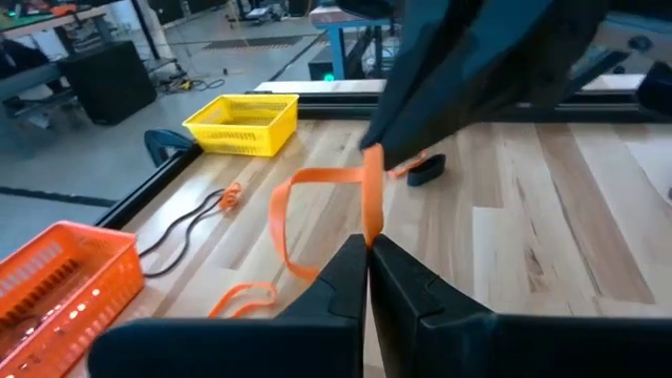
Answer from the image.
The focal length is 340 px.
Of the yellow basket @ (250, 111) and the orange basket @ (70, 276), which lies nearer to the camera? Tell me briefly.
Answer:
The orange basket.
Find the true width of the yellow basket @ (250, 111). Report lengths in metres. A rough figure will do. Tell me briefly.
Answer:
Just about 0.17 m.
